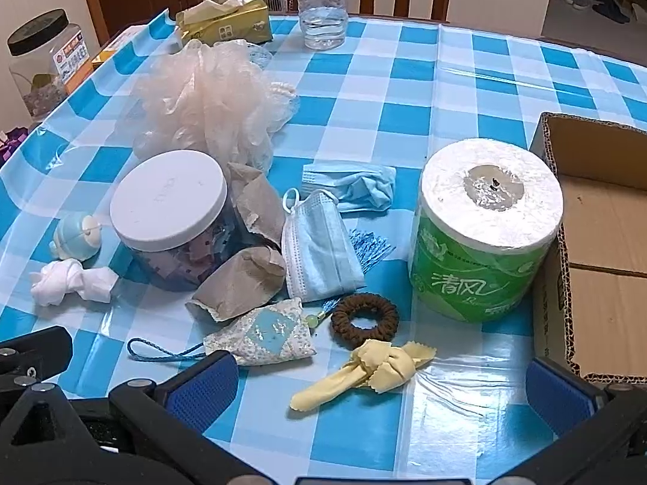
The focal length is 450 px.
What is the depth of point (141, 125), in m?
0.332
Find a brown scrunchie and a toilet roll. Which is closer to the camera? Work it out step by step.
Brown scrunchie: pixel (363, 301), depth ≈ 32.5 cm
Toilet roll: pixel (490, 201), depth ≈ 27.5 cm
Compare the depths: 27.5 < 32.5
Closer: toilet roll
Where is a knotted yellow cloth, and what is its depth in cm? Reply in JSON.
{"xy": [380, 366], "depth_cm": 28.3}
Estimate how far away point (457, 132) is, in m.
0.469
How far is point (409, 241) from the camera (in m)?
0.377
